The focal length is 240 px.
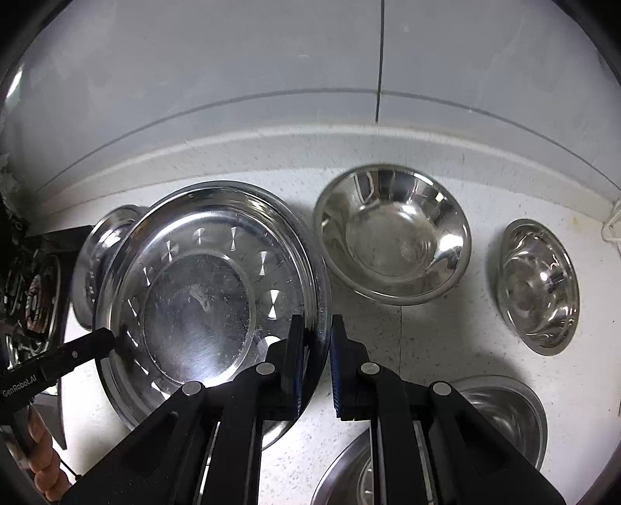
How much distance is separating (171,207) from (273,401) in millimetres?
160

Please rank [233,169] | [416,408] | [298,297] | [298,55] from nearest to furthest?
[416,408] → [298,297] → [298,55] → [233,169]

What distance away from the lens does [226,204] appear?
15.4 cm

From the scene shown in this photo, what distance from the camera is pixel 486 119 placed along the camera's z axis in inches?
6.67

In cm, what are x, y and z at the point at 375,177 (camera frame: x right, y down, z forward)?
(5.7, -7.6, 20.4)

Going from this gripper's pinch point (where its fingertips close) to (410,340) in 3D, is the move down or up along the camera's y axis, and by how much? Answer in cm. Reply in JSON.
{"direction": "down", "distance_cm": 2.7}

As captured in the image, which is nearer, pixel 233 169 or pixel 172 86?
pixel 172 86

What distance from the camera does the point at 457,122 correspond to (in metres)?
0.19

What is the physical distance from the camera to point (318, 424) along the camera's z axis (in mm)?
151

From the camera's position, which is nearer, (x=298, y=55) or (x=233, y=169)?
(x=298, y=55)

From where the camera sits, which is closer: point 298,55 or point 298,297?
point 298,297

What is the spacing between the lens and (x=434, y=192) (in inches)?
7.47

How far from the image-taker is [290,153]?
0.25 meters

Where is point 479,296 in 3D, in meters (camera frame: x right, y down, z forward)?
(0.150, 0.032, 0.176)

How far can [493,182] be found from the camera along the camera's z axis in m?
0.22

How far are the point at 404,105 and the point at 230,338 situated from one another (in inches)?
9.82

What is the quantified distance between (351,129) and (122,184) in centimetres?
36.9

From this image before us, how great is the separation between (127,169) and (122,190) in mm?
56

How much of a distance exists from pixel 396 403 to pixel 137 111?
355 millimetres

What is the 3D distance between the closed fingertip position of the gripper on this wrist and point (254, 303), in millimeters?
38

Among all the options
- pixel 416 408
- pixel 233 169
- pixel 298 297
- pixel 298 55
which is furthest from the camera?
pixel 233 169

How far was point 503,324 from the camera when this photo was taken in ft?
0.53

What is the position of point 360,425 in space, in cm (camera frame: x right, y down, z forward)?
(3.6, 12.5, 14.8)

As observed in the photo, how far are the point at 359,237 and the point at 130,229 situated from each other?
0.657 ft

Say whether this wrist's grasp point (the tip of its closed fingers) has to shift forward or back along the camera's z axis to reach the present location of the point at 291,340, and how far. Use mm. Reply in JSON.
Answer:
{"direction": "back", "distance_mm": 30}

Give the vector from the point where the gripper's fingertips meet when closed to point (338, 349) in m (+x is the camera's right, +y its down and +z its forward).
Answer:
(0.009, 0.001, -0.034)

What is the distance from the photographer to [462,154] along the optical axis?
0.683 ft
